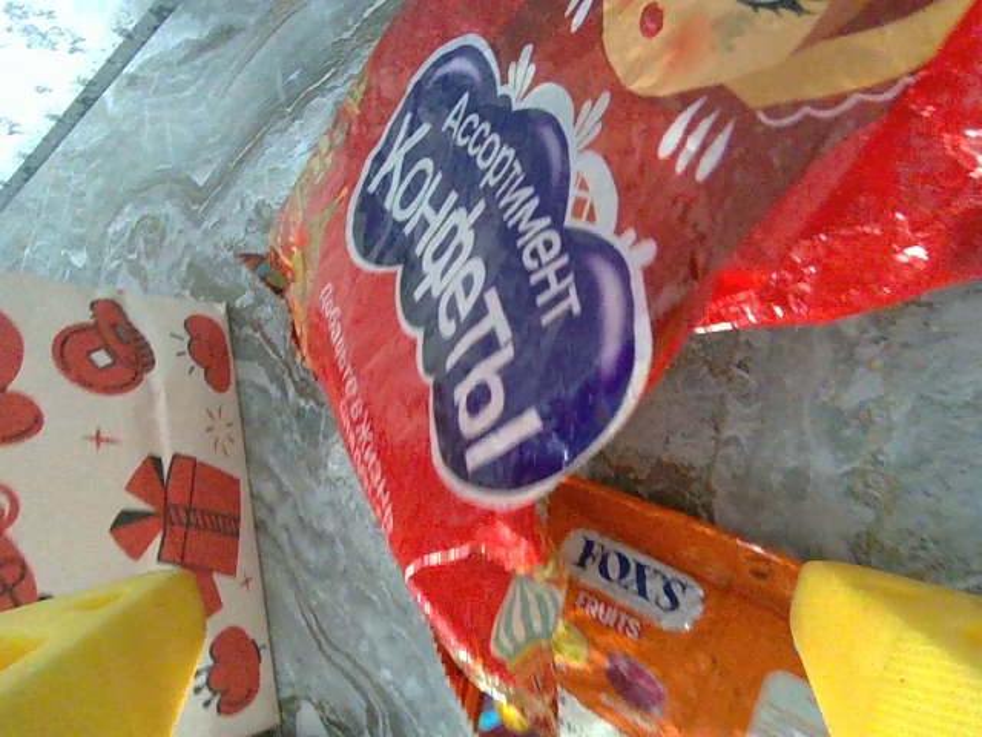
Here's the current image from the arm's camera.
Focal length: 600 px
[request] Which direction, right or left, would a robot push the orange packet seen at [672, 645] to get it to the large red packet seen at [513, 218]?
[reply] left
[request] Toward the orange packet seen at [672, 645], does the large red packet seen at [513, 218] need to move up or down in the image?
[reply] down
